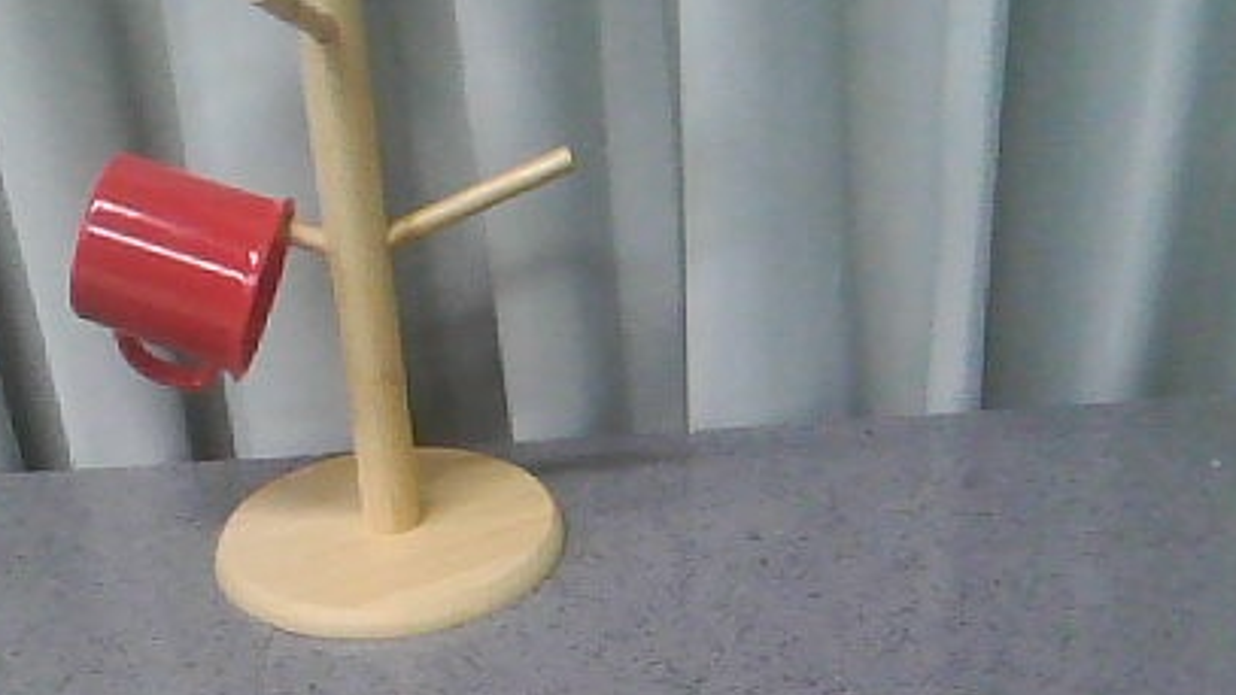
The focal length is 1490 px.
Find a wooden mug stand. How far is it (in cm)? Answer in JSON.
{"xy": [390, 541], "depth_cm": 63.1}
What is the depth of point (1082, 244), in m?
0.719
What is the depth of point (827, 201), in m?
0.687
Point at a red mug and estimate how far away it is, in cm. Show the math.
Position in the image: (180, 253)
Edge pixels: (77, 247), (269, 305)
Apparent size = √((269 − 77)² + (305 − 247)²) = 201 px
Real size ≈ 7.1 cm
Distance from the camera = focal length × real size ÷ apparent size = 1490 × 7.1 ÷ 201 = 52.6 cm
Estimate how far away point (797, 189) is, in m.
0.681
